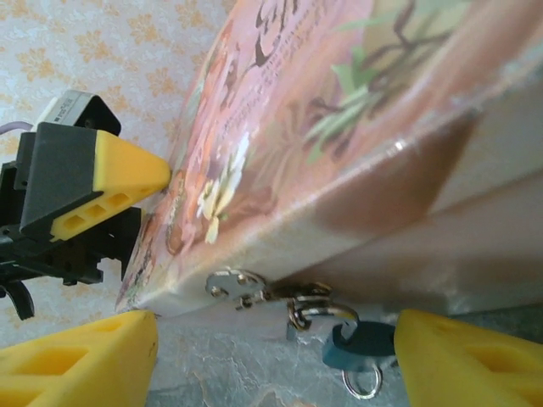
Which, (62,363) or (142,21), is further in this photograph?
(142,21)

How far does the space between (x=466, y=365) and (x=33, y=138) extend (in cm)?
20.5

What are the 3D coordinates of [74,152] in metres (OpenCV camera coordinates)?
(-0.098, -0.024, 0.160)

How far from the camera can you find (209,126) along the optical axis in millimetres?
141

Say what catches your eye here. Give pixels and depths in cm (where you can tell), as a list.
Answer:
- small metal hasp (241, 284): 8.0 cm
- small ring (361, 383)
- padlock (363, 339): 10.5 cm

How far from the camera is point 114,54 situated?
1.951 ft

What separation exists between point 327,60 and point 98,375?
0.08 meters

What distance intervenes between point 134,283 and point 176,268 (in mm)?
63

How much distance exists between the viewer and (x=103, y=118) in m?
0.25

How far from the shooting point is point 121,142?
168mm

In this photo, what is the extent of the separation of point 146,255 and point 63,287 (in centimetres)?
59.8

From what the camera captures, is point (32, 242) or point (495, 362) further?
point (32, 242)

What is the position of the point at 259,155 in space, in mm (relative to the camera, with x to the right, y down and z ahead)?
(-4, -11, 78)

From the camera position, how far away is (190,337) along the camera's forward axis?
301 millimetres

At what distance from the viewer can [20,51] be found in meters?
0.54

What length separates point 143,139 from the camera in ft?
2.10

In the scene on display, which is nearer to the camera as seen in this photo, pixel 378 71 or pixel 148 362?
pixel 378 71

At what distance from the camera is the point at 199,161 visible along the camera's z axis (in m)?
0.13
